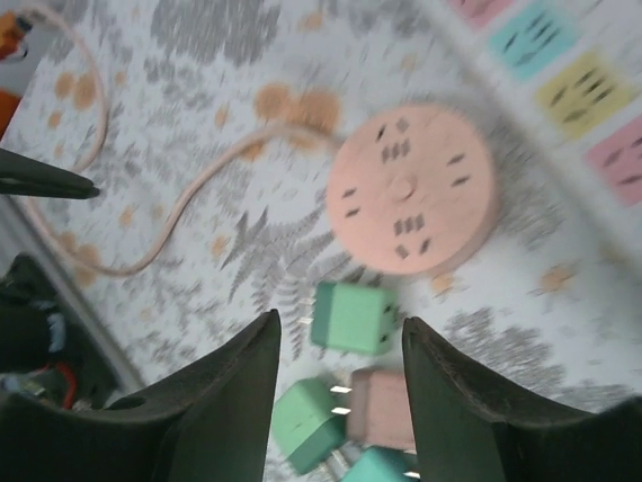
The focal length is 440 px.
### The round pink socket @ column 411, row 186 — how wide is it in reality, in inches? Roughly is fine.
Approximately 4 in.

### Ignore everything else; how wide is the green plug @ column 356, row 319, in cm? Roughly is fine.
I'd put it at 5 cm.

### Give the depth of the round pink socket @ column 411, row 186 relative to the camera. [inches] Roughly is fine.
Somewhere near 10 in.

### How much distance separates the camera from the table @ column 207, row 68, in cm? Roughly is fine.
38 cm, roughly.

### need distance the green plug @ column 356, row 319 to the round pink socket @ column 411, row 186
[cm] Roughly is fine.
8 cm

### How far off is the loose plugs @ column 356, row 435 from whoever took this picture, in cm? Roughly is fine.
About 26 cm from the camera.

